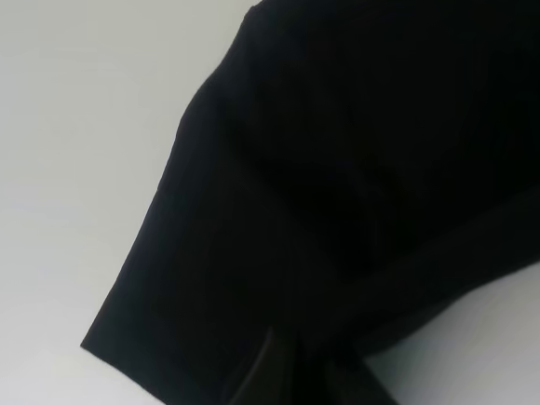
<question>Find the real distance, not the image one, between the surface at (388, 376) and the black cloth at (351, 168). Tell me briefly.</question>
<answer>90 mm</answer>
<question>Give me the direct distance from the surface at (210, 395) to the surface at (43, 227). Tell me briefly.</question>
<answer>approx 119 mm</answer>
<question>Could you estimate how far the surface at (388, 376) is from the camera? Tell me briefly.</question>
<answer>Close to 239 mm.</answer>
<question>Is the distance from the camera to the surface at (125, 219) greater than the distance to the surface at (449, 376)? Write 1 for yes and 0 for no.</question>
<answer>1</answer>
